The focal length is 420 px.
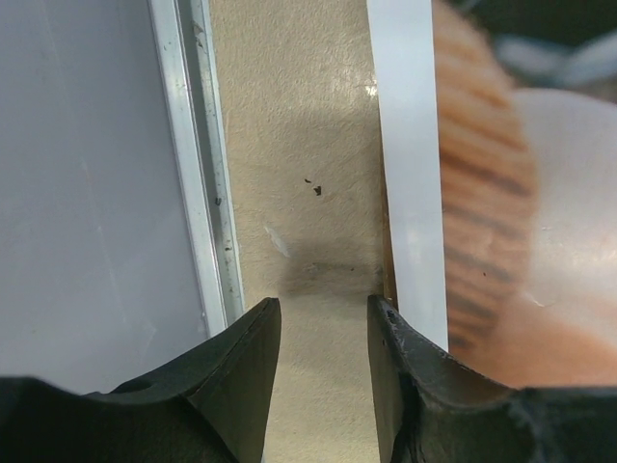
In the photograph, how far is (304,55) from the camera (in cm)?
11.9

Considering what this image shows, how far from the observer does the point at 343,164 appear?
0.13 m

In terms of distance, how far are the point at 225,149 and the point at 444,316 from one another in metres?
0.09

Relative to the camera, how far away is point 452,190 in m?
0.12

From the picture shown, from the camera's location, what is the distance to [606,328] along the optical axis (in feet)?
0.41

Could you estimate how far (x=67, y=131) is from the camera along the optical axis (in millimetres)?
151

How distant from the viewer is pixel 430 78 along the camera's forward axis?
0.11 meters

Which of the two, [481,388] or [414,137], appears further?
[414,137]

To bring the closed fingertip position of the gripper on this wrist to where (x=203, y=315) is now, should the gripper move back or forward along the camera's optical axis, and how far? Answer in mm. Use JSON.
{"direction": "forward", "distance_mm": 38}

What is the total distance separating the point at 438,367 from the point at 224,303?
114 mm

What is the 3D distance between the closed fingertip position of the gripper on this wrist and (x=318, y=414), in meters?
0.06

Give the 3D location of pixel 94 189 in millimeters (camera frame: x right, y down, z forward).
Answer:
(-79, -16, 161)

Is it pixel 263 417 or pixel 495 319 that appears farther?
pixel 495 319

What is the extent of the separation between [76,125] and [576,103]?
0.525 feet

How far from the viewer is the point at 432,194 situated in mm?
124

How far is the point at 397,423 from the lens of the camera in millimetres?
75

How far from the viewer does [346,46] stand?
115 millimetres

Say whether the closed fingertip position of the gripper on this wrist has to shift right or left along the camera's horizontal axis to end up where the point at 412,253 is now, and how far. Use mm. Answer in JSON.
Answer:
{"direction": "right", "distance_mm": 28}

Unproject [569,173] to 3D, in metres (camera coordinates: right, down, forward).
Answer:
(0.074, -0.017, 0.110)

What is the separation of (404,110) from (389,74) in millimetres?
11

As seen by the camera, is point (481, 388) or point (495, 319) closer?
point (481, 388)

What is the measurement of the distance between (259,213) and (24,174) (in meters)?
0.07

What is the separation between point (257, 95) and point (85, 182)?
0.08 metres

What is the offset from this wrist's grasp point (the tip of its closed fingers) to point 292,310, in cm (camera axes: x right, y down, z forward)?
(-1.2, 0.3, 0.8)

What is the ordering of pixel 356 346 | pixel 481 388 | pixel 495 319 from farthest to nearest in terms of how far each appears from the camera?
pixel 356 346 > pixel 495 319 > pixel 481 388

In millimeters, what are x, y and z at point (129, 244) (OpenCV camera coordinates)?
(-70, 5, 170)

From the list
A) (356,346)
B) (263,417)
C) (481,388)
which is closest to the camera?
(481,388)
